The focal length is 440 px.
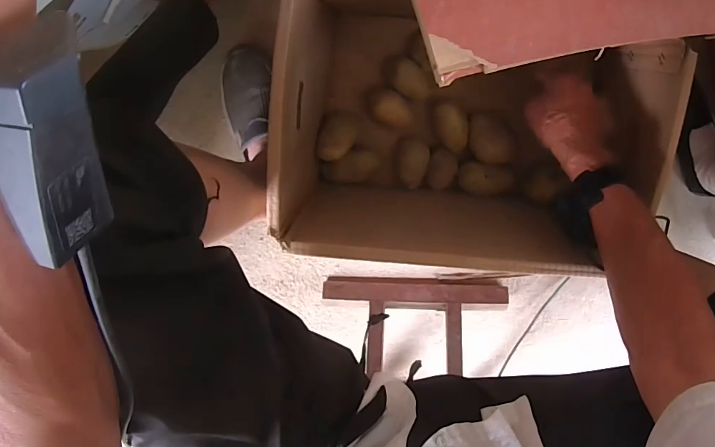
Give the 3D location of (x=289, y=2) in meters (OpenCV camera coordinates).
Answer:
(-0.068, -0.203, 0.367)

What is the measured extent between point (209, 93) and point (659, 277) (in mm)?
644

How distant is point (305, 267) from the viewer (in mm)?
735

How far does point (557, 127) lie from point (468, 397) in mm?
291

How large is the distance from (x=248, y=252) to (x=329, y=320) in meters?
0.187

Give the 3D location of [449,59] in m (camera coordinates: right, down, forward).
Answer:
(0.046, -0.087, 0.219)

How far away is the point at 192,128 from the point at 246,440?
0.527 m

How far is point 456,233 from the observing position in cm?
50.9

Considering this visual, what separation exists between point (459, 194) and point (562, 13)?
1.416 ft

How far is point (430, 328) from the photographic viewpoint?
754 mm

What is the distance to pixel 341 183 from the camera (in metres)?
0.628

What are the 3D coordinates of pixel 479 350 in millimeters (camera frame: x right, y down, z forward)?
(224, 236, 771)

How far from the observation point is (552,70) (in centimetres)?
44.8

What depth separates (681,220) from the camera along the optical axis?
0.651 m

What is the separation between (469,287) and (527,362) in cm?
17.5

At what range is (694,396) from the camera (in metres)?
0.214

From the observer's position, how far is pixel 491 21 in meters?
0.209

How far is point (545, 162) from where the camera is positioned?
0.567 m
